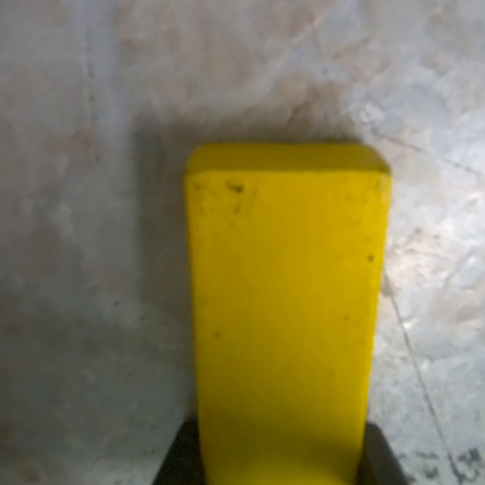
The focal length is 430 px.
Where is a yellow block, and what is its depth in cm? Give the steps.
Pixel: (275, 459)
Edge pixels: (196, 356), (370, 356)
Apparent size = 370 - 196 = 174 px
True size: about 2.8 cm
Depth = focal length * true size / apparent size = 430 * 2.8 / 174 = 6.9 cm
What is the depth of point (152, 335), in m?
0.087
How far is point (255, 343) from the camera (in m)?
0.068
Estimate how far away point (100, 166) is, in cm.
7.4
